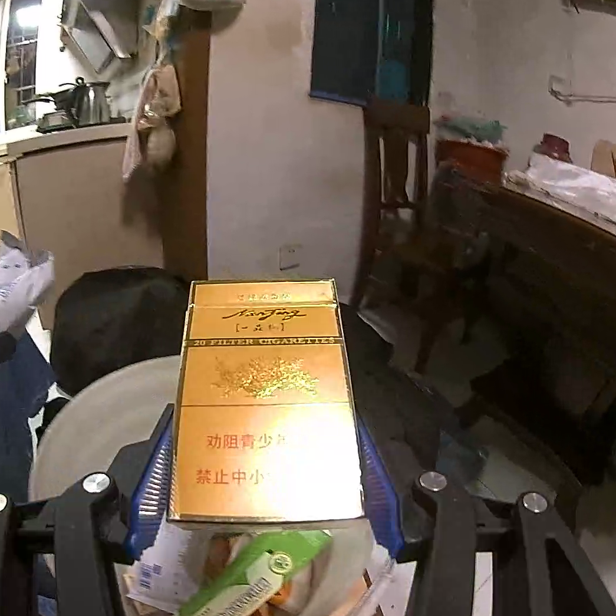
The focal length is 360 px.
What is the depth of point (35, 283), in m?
0.185
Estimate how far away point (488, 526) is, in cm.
6.2
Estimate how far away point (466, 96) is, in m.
1.241
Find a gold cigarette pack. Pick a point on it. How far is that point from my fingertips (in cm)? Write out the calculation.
Where the fingertips would meet: at (270, 423), depth ≈ 12.9 cm
Gold cigarette pack: at (264, 414), depth ≈ 10.4 cm
Forward = object depth − fingertip depth = 10.4 − 12.9 = -2.5 cm
Right of the fingertips ≈ -0.2 cm
Down from the fingertips ≈ -1.0 cm
Distance = √(forward² + right² + down²) = √((-2.5)² + (-0.2)² + (-1.0)²) = 2.7 cm
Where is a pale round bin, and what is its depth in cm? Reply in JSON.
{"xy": [123, 405], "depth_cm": 30.4}
